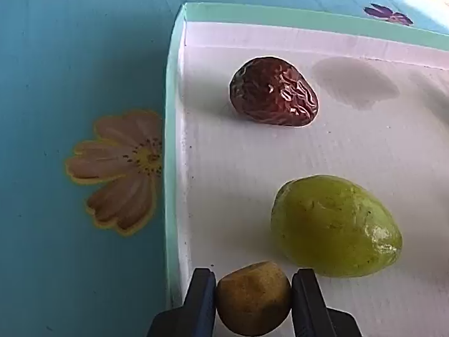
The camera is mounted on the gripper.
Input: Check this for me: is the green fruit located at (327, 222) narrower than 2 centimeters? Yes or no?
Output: No
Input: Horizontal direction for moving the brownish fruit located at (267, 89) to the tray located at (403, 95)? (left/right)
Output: Right
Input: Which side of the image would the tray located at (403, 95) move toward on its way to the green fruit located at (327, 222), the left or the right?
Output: Left
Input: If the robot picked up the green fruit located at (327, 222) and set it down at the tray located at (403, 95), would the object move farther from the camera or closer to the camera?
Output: Farther
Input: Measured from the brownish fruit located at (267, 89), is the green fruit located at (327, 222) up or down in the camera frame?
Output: Down
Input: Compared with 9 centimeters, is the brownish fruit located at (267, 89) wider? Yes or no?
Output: No
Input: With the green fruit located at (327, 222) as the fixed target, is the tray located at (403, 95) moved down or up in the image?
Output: Down
